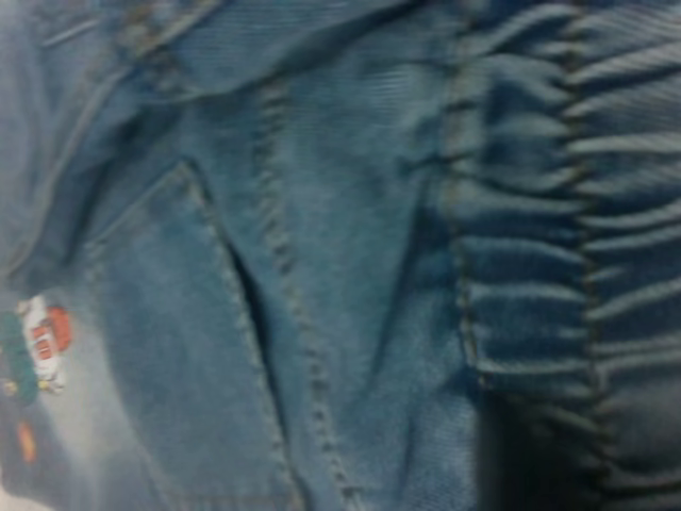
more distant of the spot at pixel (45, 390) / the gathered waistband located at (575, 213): The spot at pixel (45, 390)
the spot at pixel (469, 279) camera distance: 137 millimetres
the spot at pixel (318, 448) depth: 199 millimetres
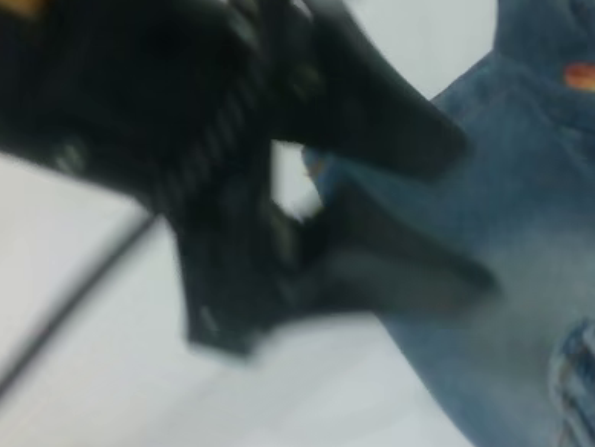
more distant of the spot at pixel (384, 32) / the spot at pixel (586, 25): The spot at pixel (384, 32)
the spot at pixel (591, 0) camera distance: 432 millimetres
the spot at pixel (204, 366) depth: 513 millimetres
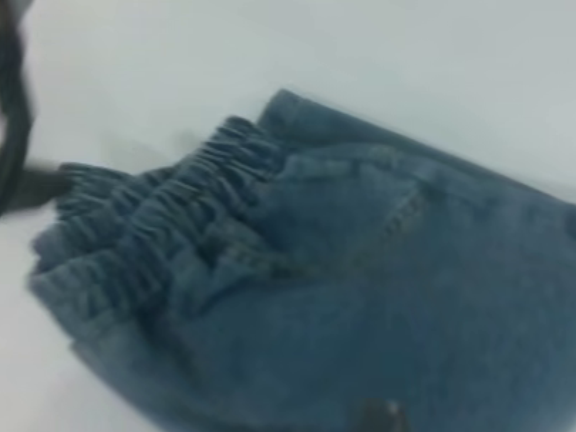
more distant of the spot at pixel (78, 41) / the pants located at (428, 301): The spot at pixel (78, 41)
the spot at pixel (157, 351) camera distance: 484 millimetres
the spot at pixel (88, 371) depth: 531 millimetres
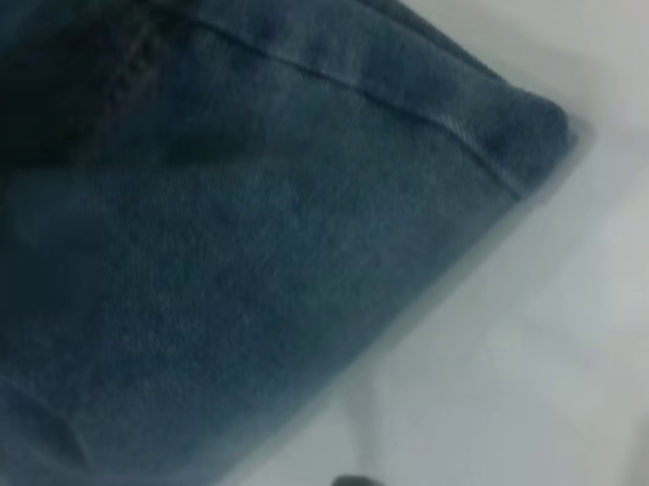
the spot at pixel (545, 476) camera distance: 259 millimetres
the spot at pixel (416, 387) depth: 284 millimetres
